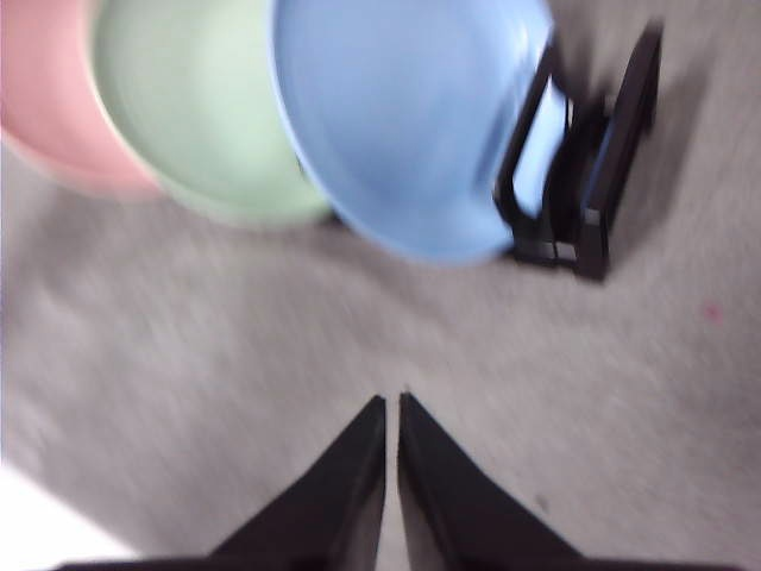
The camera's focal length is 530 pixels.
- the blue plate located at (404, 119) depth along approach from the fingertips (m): 0.217
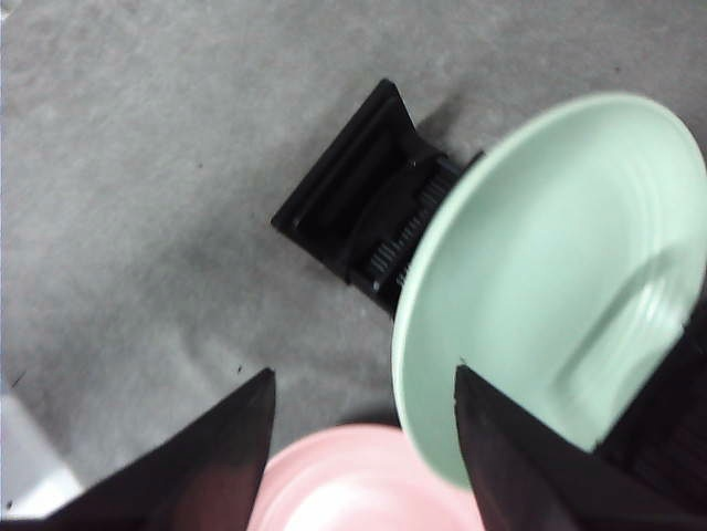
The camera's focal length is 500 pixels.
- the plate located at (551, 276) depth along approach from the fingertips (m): 0.133
